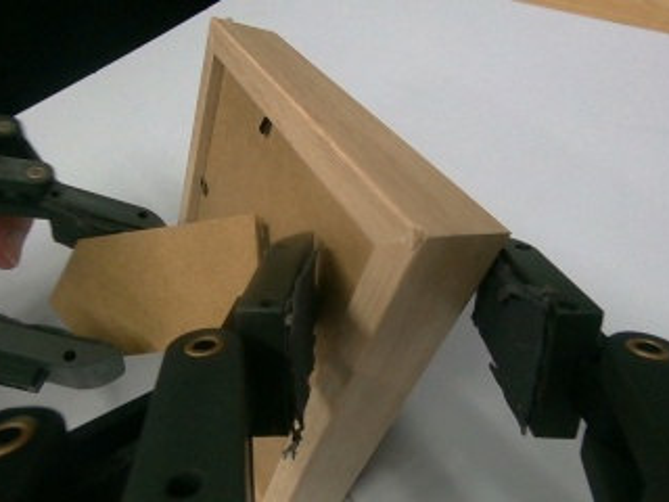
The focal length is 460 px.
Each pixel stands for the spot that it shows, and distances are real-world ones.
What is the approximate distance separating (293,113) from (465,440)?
0.403 feet

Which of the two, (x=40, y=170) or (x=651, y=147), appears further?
(x=651, y=147)

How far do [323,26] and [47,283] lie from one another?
276 mm

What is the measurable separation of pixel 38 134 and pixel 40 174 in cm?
27.9

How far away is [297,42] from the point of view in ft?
1.193

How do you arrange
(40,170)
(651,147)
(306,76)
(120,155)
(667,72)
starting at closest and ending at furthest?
(306,76) < (40,170) < (651,147) < (667,72) < (120,155)

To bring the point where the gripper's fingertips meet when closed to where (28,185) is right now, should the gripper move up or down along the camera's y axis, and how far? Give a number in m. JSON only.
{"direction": "up", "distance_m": 0.027}

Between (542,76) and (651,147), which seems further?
(542,76)

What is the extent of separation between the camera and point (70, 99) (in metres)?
0.404

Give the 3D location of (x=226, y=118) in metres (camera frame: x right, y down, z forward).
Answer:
(-0.035, -0.044, 0.152)

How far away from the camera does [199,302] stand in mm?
134

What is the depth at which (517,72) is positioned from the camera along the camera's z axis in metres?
0.270

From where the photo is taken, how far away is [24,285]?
265 millimetres

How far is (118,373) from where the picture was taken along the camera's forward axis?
0.133 metres

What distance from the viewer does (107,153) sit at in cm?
33.2

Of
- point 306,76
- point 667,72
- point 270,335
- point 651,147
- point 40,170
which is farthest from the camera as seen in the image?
point 667,72

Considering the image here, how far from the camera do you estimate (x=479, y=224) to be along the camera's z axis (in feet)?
0.259

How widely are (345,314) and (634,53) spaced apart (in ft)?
0.897

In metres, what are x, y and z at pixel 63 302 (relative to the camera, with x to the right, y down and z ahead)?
(-0.092, 0.017, 0.157)

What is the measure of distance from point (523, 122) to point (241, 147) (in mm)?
170

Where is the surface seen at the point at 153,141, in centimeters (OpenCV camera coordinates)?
(-12.7, -7.8, 32.6)

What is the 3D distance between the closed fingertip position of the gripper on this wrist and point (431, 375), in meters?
0.075

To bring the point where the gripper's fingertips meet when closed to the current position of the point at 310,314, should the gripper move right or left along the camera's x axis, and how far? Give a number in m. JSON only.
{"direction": "left", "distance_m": 0.018}

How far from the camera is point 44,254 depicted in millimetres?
278

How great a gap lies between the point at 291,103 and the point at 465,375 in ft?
0.395

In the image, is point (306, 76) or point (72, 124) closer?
point (306, 76)

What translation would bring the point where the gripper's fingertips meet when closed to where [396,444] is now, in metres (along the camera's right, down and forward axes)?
(0.008, 0.062, 0.047)
